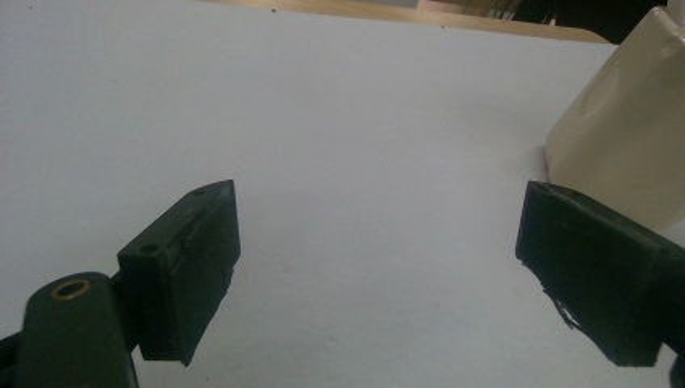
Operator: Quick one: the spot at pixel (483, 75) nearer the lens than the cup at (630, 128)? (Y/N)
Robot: N
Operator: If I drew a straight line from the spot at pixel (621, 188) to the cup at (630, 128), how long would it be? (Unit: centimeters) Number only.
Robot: 3.7
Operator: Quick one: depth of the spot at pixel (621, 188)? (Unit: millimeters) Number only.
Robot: 206
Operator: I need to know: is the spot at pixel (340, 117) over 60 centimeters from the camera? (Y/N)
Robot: N
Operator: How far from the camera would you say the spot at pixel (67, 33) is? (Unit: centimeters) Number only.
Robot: 24.3
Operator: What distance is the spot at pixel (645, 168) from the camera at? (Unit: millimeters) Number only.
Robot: 192
